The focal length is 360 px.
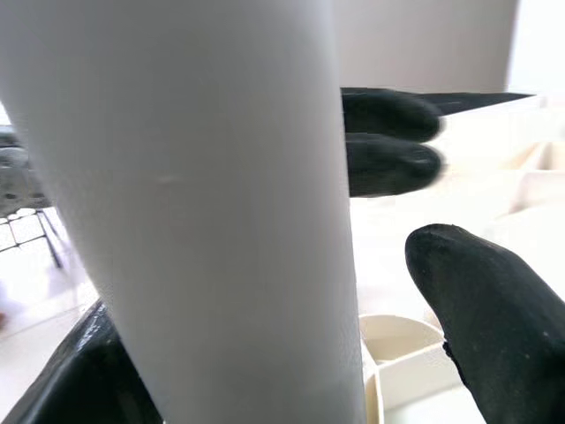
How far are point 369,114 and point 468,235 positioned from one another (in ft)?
0.311

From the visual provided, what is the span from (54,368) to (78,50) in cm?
4.9

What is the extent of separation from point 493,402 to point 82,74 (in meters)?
0.085

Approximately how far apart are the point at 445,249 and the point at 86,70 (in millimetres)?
78

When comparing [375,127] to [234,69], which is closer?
[234,69]

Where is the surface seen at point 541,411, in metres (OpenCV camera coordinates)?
(0.041, 0.032, 0.056)

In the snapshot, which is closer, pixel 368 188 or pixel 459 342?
pixel 459 342

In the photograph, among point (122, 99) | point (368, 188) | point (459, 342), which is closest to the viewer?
point (122, 99)

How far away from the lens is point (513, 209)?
12.64 inches

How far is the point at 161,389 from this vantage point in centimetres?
6.2

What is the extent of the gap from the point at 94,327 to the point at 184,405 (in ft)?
0.068

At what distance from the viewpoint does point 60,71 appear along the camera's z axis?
0.048 m

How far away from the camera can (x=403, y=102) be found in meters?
0.162

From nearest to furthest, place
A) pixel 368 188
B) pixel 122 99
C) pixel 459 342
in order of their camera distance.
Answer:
pixel 122 99
pixel 459 342
pixel 368 188

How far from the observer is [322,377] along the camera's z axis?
66 mm

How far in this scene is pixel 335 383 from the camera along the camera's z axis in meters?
0.069

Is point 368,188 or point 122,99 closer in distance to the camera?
point 122,99

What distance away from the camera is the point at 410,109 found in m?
0.161

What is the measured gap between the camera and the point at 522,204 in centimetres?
32.5

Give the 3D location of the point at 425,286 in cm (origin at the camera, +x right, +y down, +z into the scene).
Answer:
(3.6, 2.0, 8.9)

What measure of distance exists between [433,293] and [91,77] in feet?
0.268

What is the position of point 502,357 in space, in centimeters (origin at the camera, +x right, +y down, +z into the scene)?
(3.8, 2.6, 6.1)

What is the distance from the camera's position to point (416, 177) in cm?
13.8
